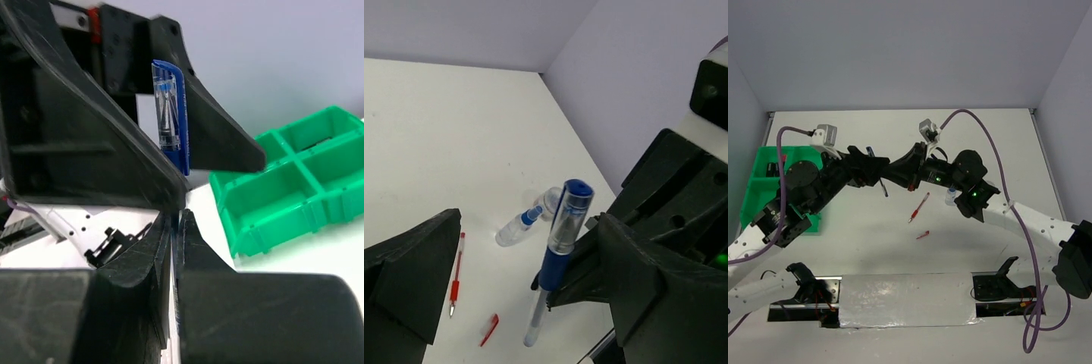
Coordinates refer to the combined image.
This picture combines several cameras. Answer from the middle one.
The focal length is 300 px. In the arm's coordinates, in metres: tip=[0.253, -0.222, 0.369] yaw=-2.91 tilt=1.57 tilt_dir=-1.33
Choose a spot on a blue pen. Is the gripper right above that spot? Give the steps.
Blue pen: at (558, 254)
Where the gripper would land: (384, 343)
Gap right in the picture ≈ 0.008 m
Gap up in the picture ≈ -0.023 m (measured in the arm's xy plane; from this camera angle, the point appears above the landing spot)
Picture right, in the arm's axes = (cos(yaw), sin(yaw)) = (cos(-2.91), sin(-2.91)) = (-0.973, -0.230)
Picture up, in the arm's axes = (-sin(yaw), cos(yaw)) = (0.230, -0.973)
Move = gap right × picture right + gap up × picture up = 0.008 × (-0.973, -0.230) + (-0.023) × (0.230, -0.973) = (-0.013, 0.021) m
Goal = tip + move = (0.253, -0.222) + (-0.013, 0.021) = (0.240, -0.201) m
Distance to move = √((-0.013)² + 0.021²) = 0.025 m
Lined up (within 0.02 m)? 0.025 ≥ 0.02, so no
